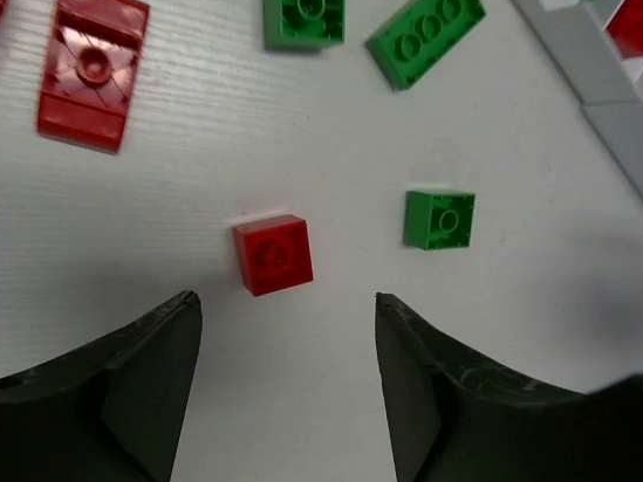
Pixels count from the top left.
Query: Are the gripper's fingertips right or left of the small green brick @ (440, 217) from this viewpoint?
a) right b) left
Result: b
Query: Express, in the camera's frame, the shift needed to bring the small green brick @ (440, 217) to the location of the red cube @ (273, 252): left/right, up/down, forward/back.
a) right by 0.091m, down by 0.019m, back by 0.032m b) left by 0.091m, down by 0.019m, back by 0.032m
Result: b
